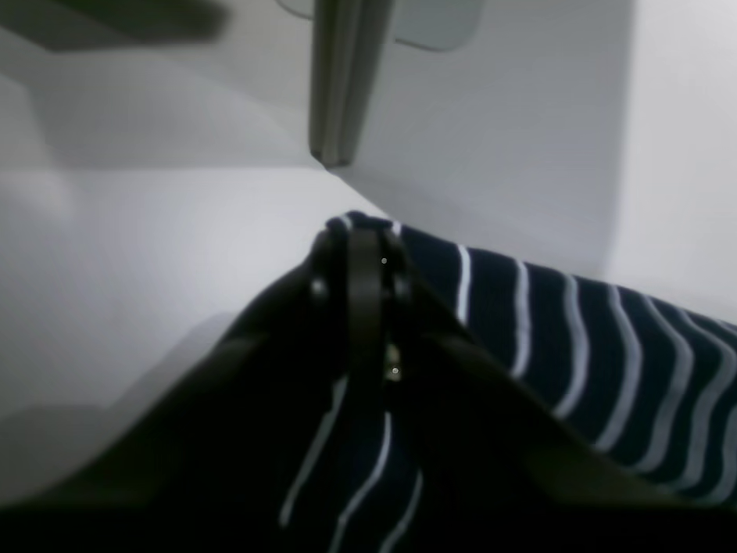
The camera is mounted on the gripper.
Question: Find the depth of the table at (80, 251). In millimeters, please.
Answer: 234 mm

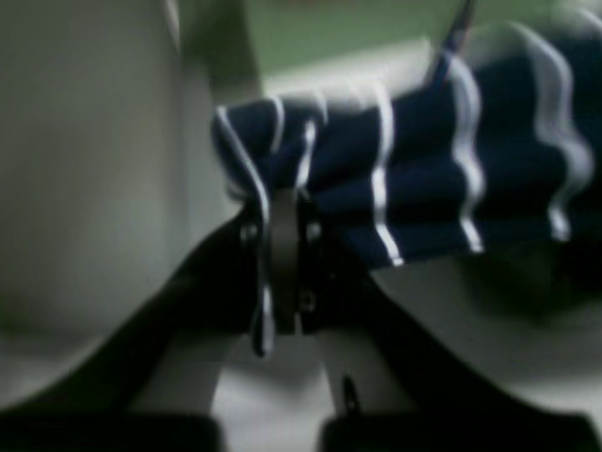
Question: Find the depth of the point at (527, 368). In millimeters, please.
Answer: 383 mm

